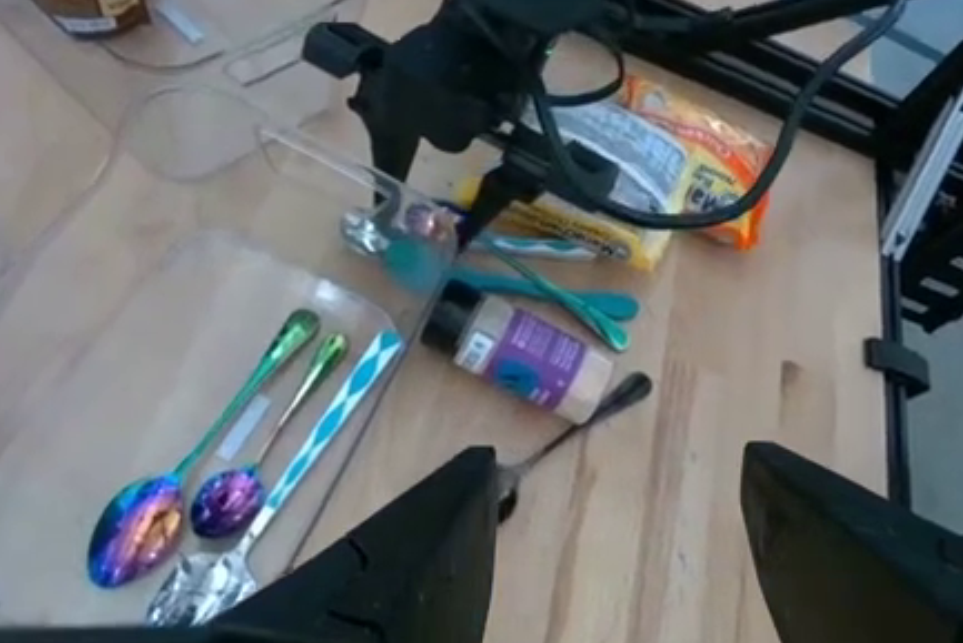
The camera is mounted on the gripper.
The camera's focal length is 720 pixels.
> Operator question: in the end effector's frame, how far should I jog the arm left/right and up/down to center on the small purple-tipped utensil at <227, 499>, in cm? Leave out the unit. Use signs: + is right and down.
-17.1, 14.1
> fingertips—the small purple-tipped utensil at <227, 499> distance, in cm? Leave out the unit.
30.7
